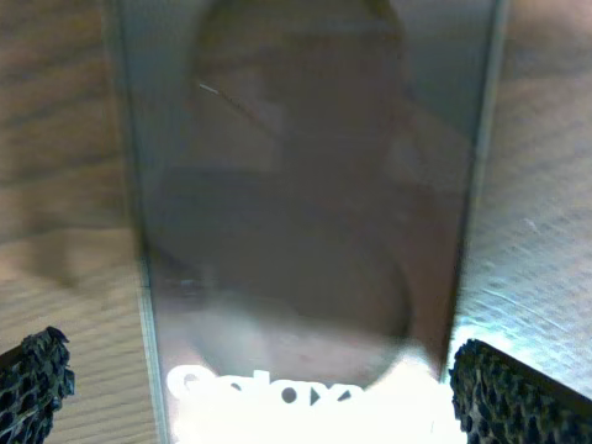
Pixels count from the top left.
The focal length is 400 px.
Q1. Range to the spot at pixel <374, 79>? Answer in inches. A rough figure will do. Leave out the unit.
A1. 4

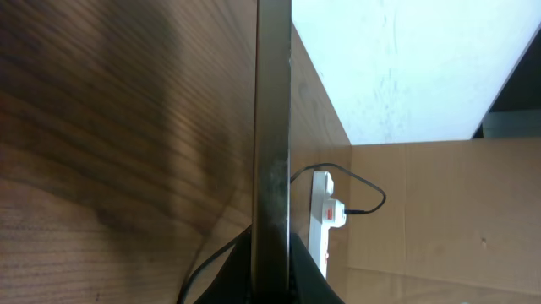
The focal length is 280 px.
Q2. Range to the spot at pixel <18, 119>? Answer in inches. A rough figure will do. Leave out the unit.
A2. 5

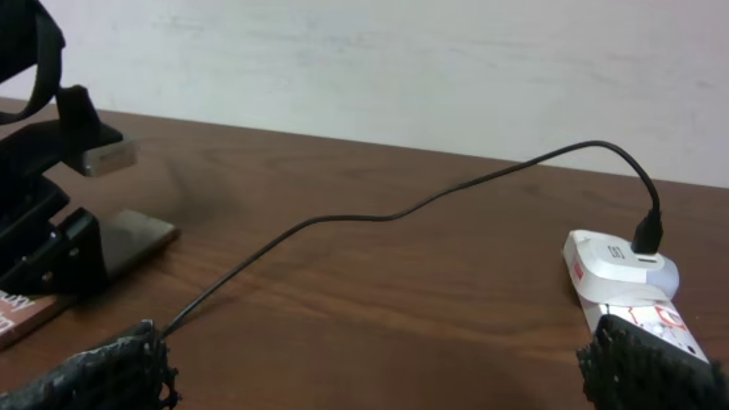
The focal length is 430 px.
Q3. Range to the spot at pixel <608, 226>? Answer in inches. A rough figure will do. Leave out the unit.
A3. 18

